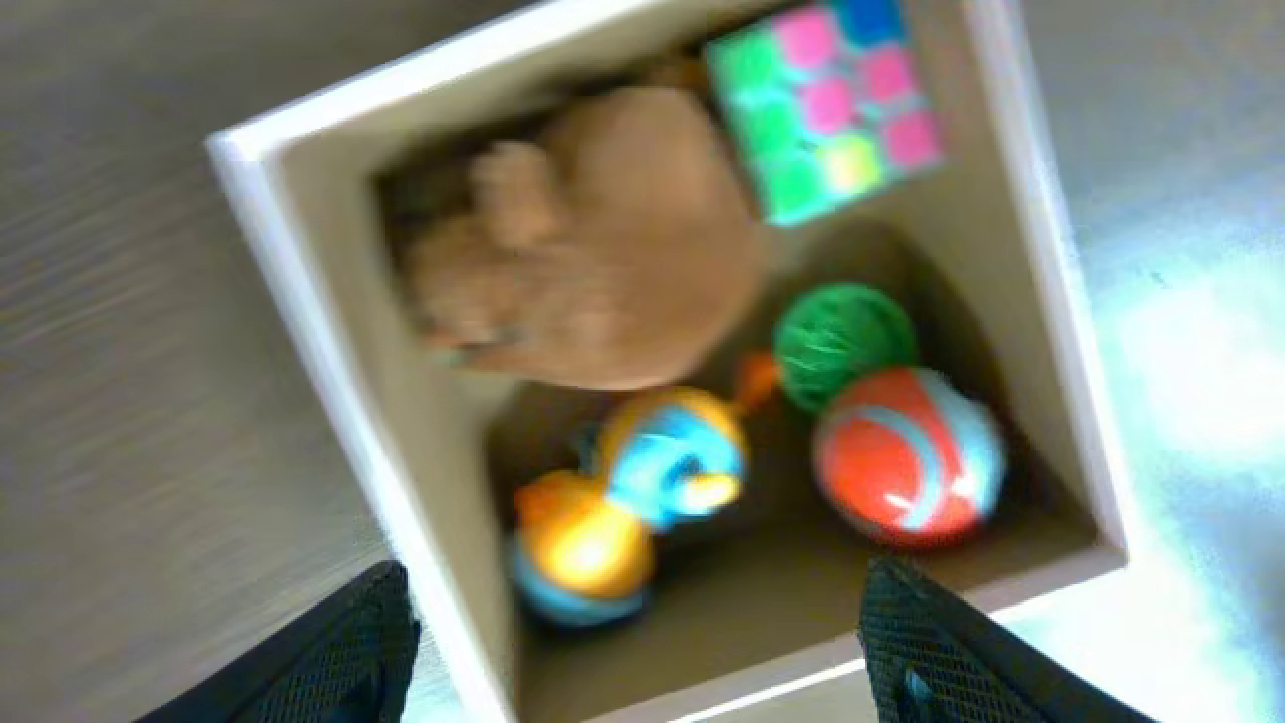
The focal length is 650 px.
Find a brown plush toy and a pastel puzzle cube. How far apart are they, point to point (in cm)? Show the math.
Brown plush toy: pixel (587, 282), depth ≈ 17.6 cm
Pastel puzzle cube: pixel (824, 101), depth ≈ 19.6 cm
Gap in the image plane ≈ 9.0 cm
Depth gap = 19.6 − 17.6 = 2.0 cm
Total distance = √(gap in the image plane² + depth gap²) = √(9.0² + 2.0²) = 9.2 cm
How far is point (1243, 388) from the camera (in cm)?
27.3
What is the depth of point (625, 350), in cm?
19.2
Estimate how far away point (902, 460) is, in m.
0.194
